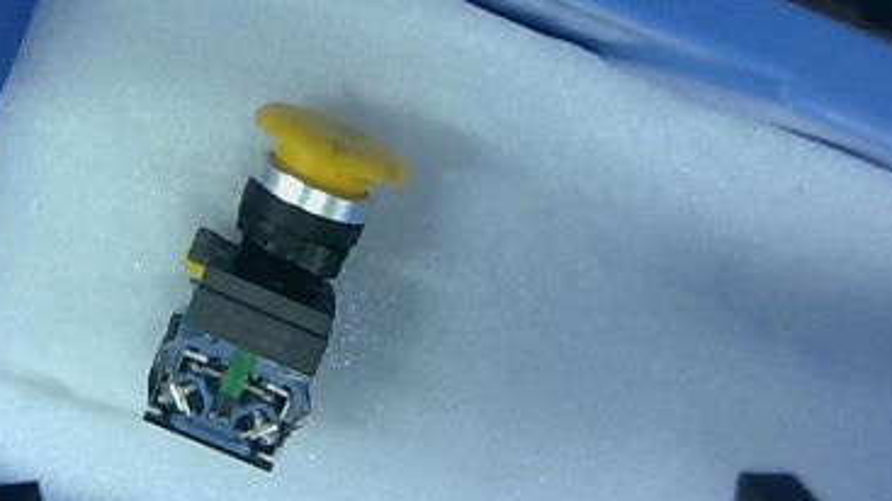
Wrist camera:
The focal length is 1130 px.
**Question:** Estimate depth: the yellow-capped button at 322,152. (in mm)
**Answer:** 261

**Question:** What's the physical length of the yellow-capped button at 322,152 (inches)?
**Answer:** 1.4

